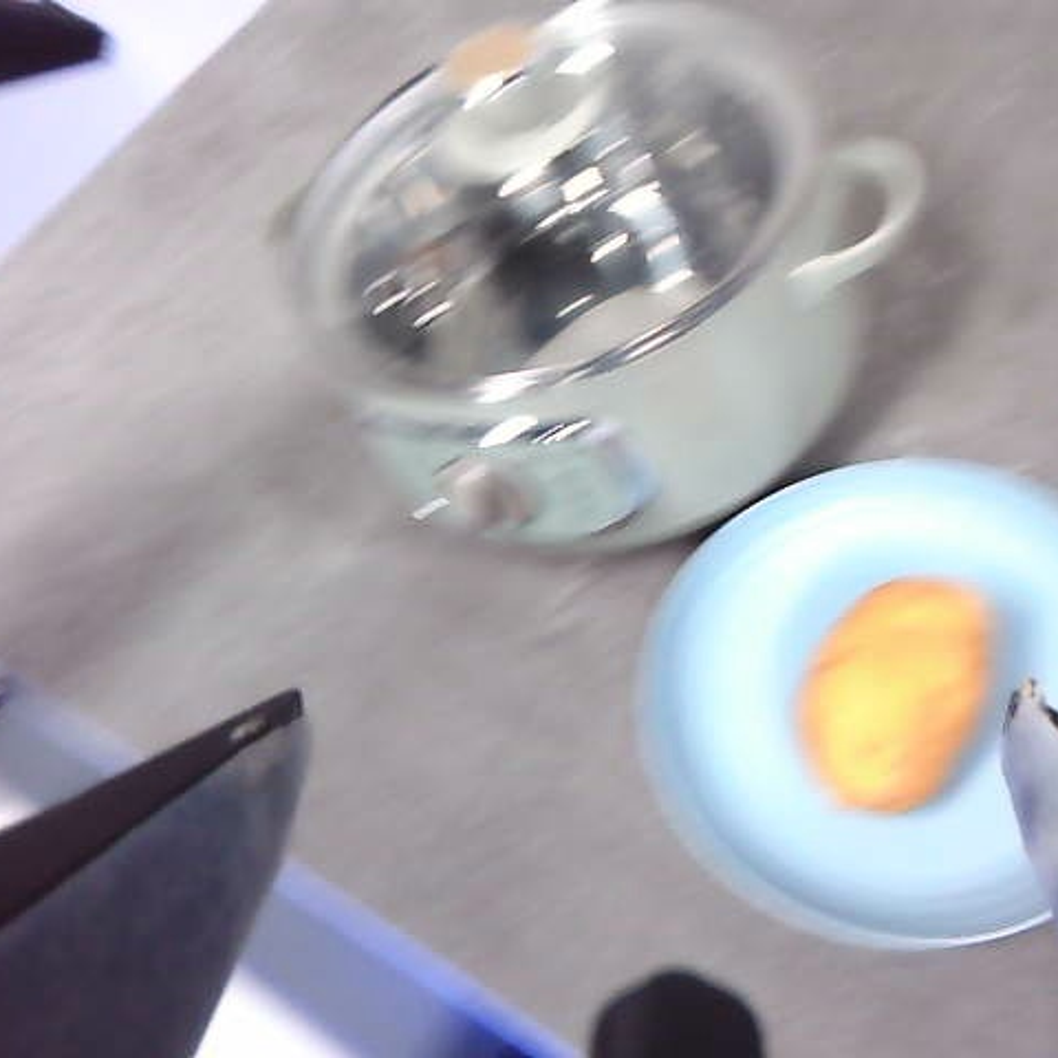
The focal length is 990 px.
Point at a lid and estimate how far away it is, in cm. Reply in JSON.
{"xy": [666, 164], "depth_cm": 48.0}
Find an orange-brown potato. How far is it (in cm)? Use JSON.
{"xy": [895, 682], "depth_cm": 34.6}
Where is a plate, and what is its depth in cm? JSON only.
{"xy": [935, 876], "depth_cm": 36.3}
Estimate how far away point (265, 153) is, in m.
0.750
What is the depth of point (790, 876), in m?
0.373
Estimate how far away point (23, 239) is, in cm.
77.7
